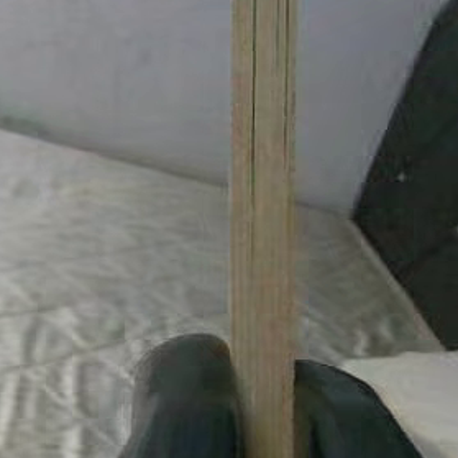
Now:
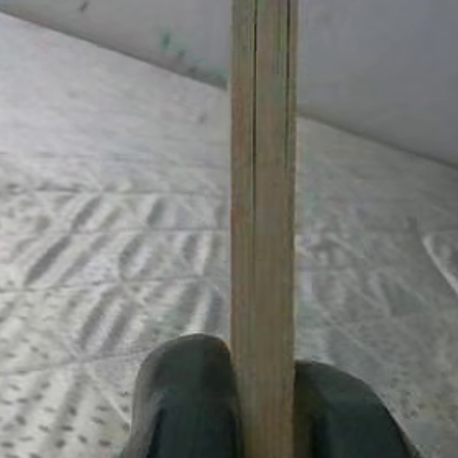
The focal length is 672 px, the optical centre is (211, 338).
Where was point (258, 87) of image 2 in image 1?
moved
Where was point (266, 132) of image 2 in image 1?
moved
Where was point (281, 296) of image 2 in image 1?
moved
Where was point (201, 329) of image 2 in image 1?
out of view
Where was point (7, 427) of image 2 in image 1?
out of view
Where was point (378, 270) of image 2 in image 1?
hidden
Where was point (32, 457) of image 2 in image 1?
out of view
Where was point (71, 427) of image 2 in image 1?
out of view
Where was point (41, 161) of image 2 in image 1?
out of view
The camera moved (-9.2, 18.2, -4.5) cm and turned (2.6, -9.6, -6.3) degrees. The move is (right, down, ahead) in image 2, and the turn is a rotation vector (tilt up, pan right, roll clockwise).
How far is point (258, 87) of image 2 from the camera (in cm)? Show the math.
Same point in image 1: it moved, so can't triangulate
Estimated depth ≈ 8.7 cm
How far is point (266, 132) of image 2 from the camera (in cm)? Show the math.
Same point in image 1: it moved, so can't triangulate
Estimated depth ≈ 8.6 cm
